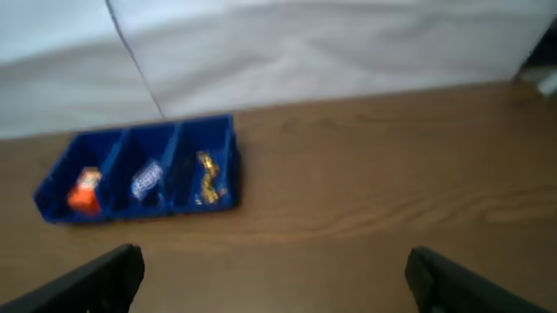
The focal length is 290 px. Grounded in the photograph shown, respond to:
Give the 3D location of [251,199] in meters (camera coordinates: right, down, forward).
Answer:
(-0.041, 0.067, 0.472)

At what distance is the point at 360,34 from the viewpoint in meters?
0.539

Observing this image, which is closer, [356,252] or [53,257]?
[356,252]

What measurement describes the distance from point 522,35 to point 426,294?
0.695 metres

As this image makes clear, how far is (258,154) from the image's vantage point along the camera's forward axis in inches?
21.57

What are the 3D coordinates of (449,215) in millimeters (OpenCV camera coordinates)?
(251, 81, 411)

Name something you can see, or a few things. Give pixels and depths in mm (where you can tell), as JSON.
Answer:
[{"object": "tray", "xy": [130, 211], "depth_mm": 440}, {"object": "thin dark cable", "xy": [131, 54]}]

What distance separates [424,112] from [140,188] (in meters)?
0.552

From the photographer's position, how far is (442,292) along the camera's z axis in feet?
0.272

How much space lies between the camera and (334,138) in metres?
0.556

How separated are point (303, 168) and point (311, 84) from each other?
0.669 feet

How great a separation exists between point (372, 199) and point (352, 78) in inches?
11.20

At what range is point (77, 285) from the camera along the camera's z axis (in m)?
0.070

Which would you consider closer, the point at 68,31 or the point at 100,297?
the point at 100,297

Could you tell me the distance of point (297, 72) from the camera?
23.16 inches

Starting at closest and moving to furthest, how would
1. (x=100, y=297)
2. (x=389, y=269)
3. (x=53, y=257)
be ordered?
(x=100, y=297) → (x=389, y=269) → (x=53, y=257)

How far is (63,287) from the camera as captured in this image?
67 mm

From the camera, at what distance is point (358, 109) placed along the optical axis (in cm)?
61.5
